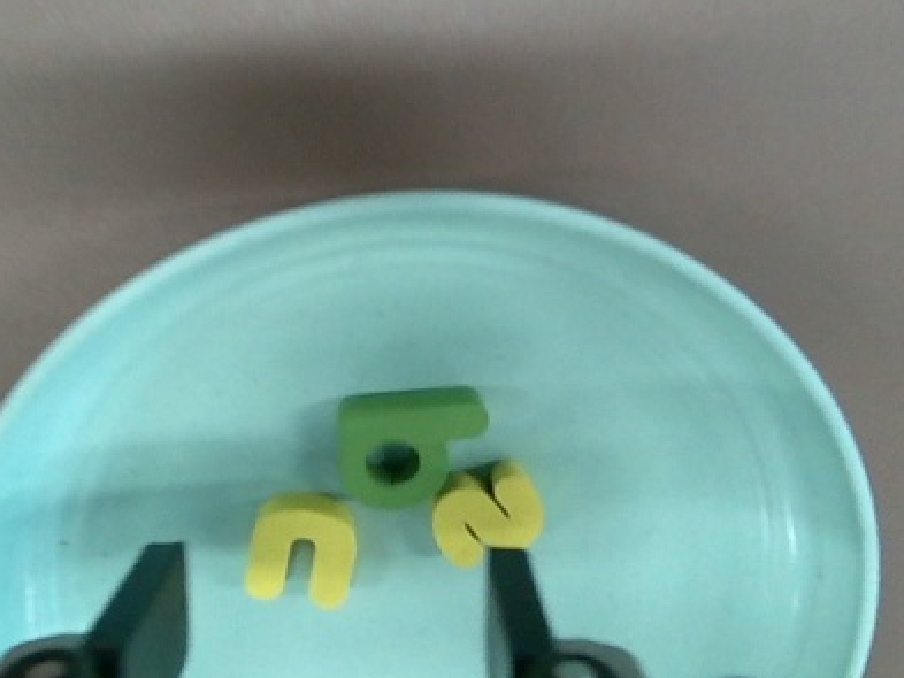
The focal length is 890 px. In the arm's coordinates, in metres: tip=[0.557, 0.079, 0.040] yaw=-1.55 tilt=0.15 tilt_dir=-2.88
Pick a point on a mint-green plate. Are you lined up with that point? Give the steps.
Mint-green plate: pixel (698, 339)
Going straight down, the gripper lands at: (345, 500)
Gap right in the picture ≈ 0.076 m
Gap up in the picture ≈ 0.037 m
Picture right, in the arm's axes = (cos(yaw), sin(yaw)) = (cos(-1.55), sin(-1.55)) = (0.021, -1.000)
Picture up, in the arm's axes = (-sin(yaw), cos(yaw)) = (1.000, 0.021)
Move = gap right × picture right + gap up × picture up = 0.076 × (0.021, -1.000) + 0.037 × (1.000, 0.021) = (0.039, -0.075) m
New position = tip + move = (0.557, 0.079) + (0.039, -0.075) = (0.596, 0.004) m
Distance to move = √(0.039² + (-0.075)²) = 0.085 m
Lined up (within 0.02 m)? 0.085 ≥ 0.02, so no
